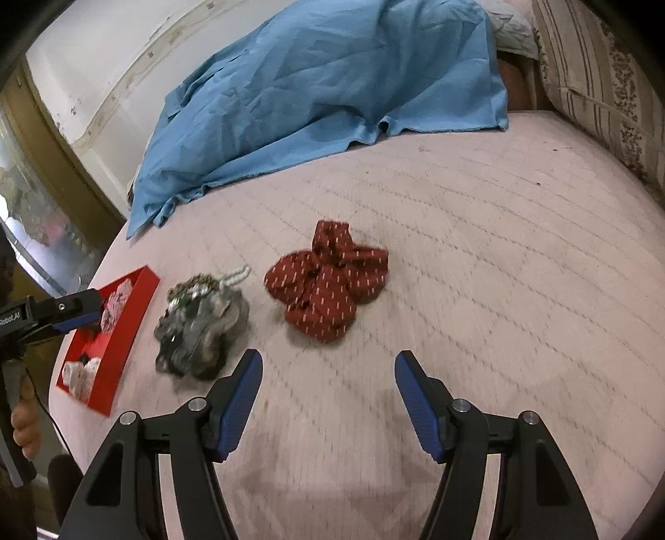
- How far away does the red scrunchie at (328,283) sit from the point where this was shot?
- 171 mm.
- distance from camera to the point at (240,455)?
- Maybe 141 mm.
- Range to the point at (305,121)?
- The depth is 404 mm.
- Which is further into the scene, the point at (425,411) or the point at (299,462)?
- Looks like the point at (299,462).
